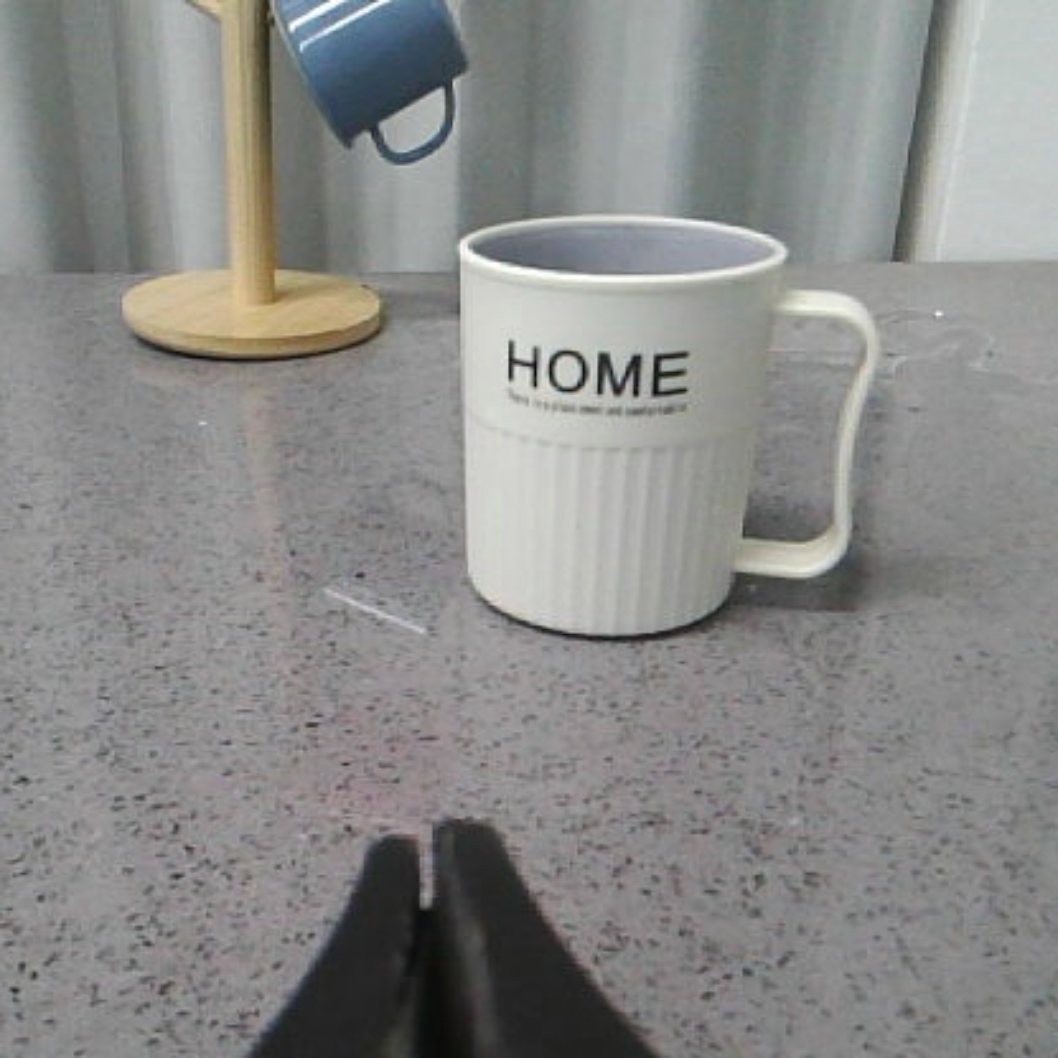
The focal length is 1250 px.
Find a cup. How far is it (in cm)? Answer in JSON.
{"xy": [626, 420], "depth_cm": 30.3}
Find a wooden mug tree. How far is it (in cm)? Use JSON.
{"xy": [250, 281], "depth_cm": 60.7}
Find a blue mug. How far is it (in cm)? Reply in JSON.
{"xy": [370, 67], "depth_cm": 53.8}
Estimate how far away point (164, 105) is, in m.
0.719
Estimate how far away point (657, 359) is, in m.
0.296
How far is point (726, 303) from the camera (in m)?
0.294
